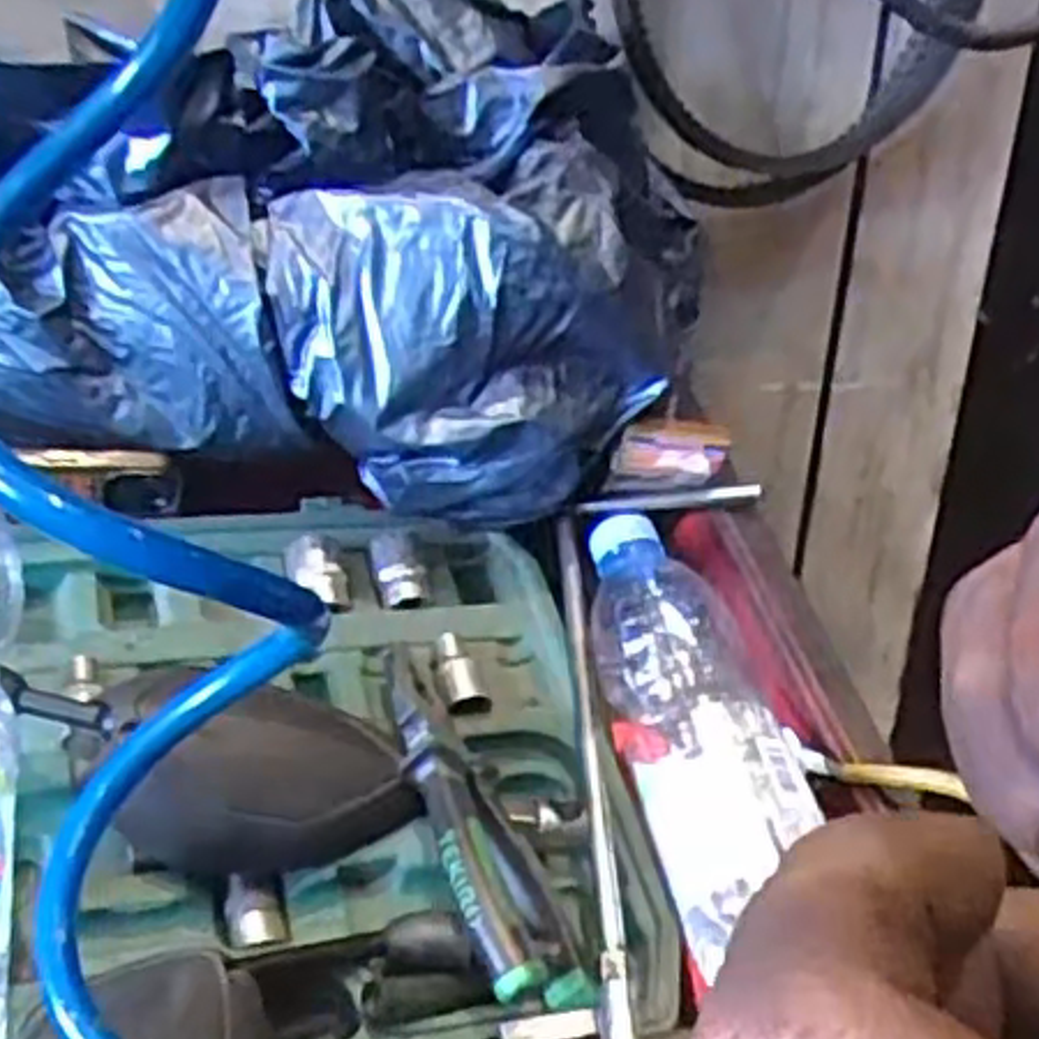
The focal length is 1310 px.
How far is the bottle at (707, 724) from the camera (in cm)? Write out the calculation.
Opposite edges: (599, 521), (735, 924)
Real span ≈ 18.3 cm
Span in the image = sqrt((735 - 599)^2 + (924 - 521)^2) = 425 px
Distance from the camera = focal length * real span / span in the image = 1310 * 18.3 / 425 = 56.4 cm
